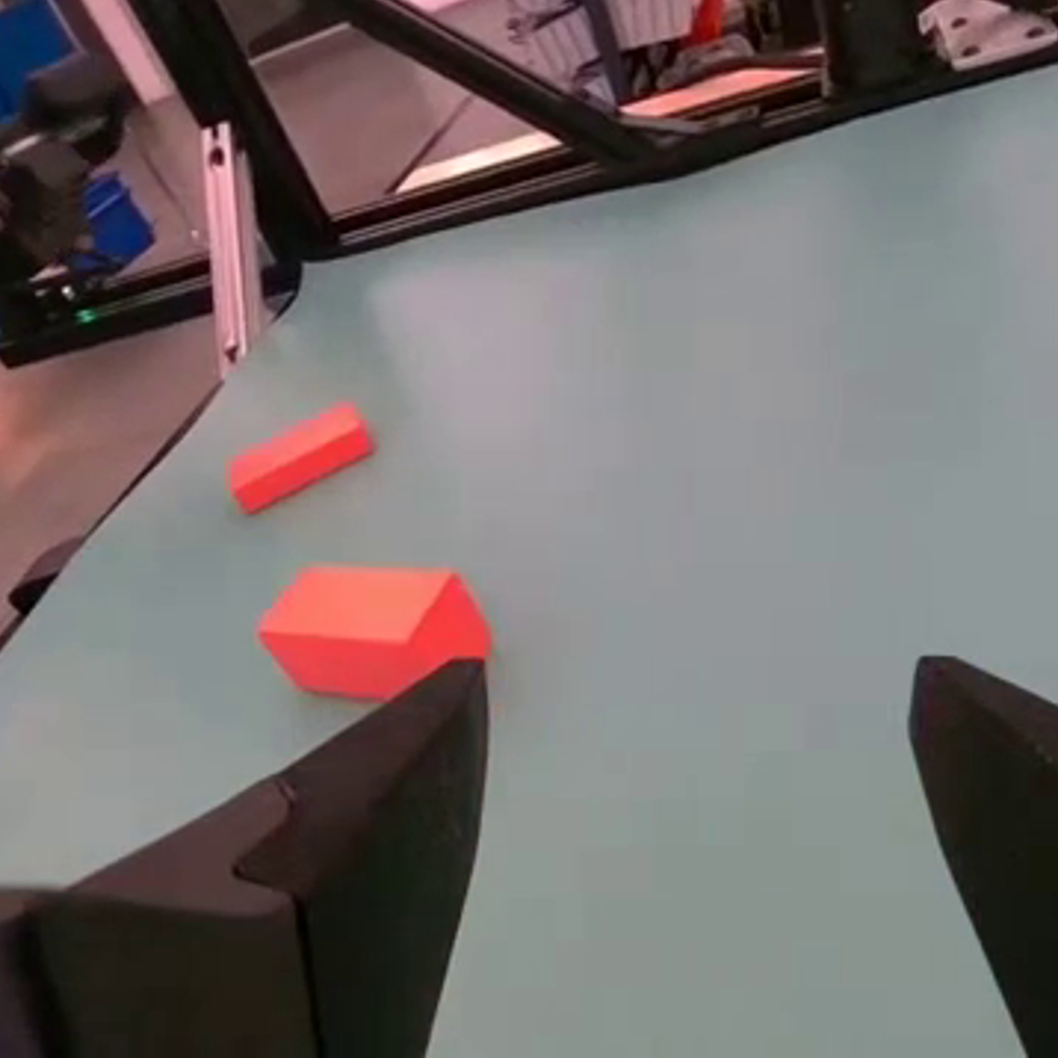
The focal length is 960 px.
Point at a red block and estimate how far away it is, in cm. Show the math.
Location: (362, 628)
Edges: (261, 635), (489, 635)
Apparent span = 489 - 261 = 228 px
True span: about 6.5 cm
Distance from the camera = focal length * true span / apparent span = 960 * 6.5 / 228 = 27.4 cm
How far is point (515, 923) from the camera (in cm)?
21.0
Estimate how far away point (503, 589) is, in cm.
30.0
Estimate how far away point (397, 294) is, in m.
0.520
